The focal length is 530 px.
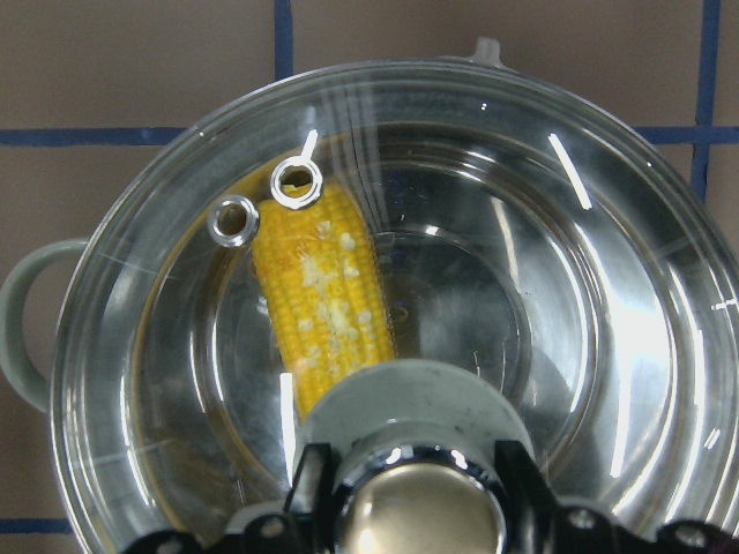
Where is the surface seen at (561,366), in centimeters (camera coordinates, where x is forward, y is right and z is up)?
(25.8, 8.9, -4.5)

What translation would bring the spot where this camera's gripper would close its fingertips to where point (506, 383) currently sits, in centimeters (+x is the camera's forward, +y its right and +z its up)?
(11.4, 5.6, 0.3)

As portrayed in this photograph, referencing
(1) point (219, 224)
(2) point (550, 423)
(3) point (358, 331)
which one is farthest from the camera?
(2) point (550, 423)

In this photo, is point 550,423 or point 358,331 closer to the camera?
point 358,331

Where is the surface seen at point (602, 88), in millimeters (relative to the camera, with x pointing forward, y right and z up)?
(304, 129, 106)

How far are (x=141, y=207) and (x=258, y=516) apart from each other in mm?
120

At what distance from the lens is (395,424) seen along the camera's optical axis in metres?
0.141

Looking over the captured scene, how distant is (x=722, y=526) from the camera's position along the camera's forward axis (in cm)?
19.4

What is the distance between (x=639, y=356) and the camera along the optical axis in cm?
22.5

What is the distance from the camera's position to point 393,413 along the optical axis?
14.4 cm

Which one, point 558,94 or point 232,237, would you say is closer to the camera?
point 558,94

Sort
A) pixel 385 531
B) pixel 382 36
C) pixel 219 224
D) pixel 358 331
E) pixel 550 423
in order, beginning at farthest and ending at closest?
pixel 382 36 → pixel 550 423 → pixel 358 331 → pixel 219 224 → pixel 385 531

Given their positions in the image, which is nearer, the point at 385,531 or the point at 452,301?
the point at 385,531

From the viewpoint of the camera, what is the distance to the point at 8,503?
336 millimetres

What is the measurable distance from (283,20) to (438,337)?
195 millimetres

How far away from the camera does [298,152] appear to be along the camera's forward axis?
7.94 inches

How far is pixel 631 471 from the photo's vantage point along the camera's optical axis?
0.223 m

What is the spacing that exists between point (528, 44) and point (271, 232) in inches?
7.39

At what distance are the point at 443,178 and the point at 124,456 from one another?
0.170 m

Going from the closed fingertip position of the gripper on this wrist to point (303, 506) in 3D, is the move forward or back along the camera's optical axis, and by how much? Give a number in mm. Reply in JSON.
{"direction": "back", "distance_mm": 40}

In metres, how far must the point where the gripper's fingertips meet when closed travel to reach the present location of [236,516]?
0.105

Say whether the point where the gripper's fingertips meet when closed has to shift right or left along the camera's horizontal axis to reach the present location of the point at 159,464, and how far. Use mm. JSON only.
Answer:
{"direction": "left", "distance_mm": 96}

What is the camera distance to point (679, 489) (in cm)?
20.7

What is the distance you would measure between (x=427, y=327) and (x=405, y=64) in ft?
0.455

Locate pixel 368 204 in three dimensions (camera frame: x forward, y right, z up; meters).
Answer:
(0.238, -0.003, 0.031)

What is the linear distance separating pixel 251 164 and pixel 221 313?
7.6 cm

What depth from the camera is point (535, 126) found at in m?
0.191
